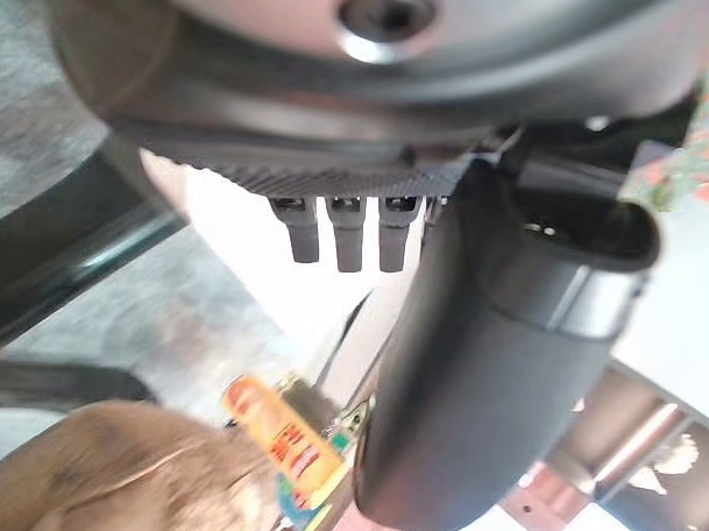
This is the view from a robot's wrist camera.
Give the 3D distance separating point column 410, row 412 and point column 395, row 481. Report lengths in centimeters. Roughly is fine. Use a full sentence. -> Taking depth into account, point column 410, row 412 and point column 395, row 481 are 2 centimeters apart.
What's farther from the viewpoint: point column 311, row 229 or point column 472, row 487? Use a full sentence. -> Out of point column 311, row 229 and point column 472, row 487, the one further from the camera is point column 311, row 229.
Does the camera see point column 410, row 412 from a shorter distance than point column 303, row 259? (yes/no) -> yes
